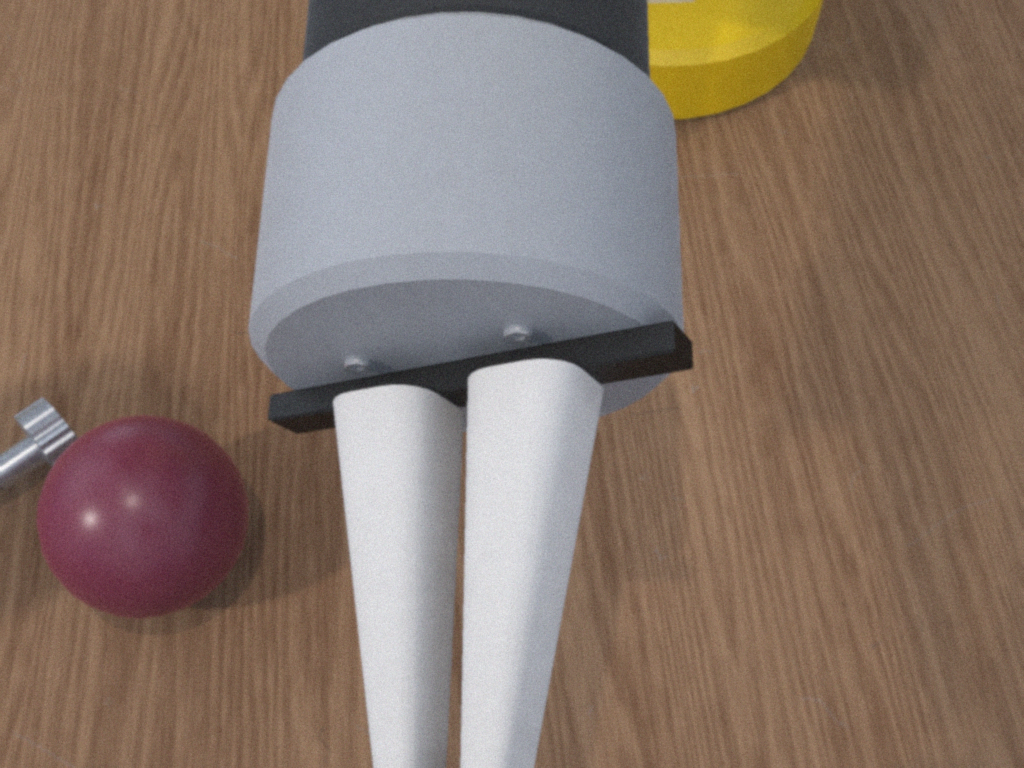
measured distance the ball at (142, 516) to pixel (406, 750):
13.4 cm
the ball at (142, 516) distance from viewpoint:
29.6 cm
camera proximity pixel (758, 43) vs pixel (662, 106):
Pixel (662, 106)
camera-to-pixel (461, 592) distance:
34.3 cm
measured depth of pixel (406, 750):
19.1 cm
